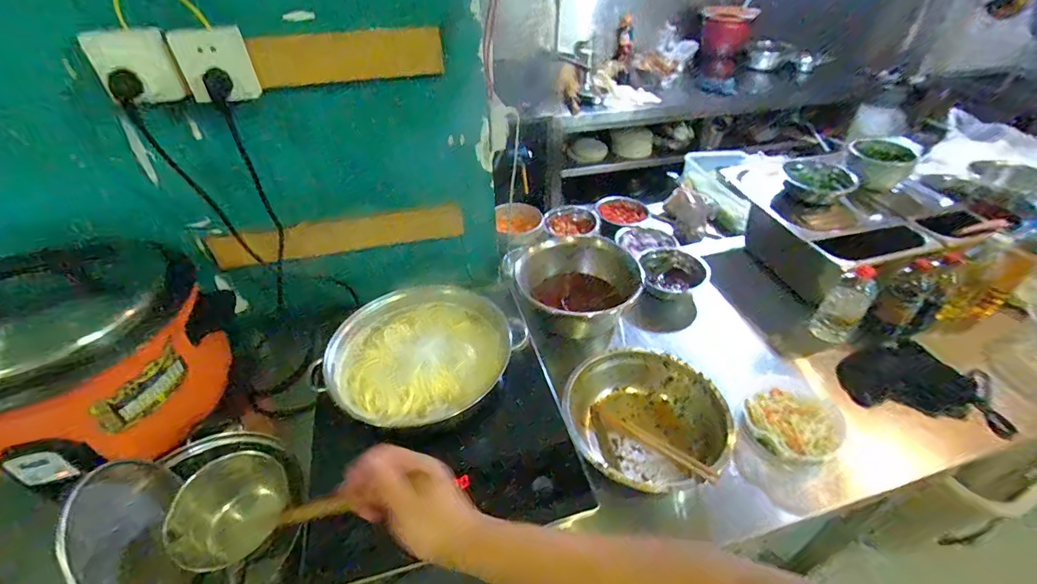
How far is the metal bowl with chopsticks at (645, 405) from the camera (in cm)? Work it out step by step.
Edge pixels: (564, 420), (733, 420)
True size ≈ 28.1 cm
Size in pixels = 733 − 564 = 169 px
Focal length ≈ 450 px
Depth = focal length × true size / size in pixels = 450 × 28.1 / 169 = 74.8 cm
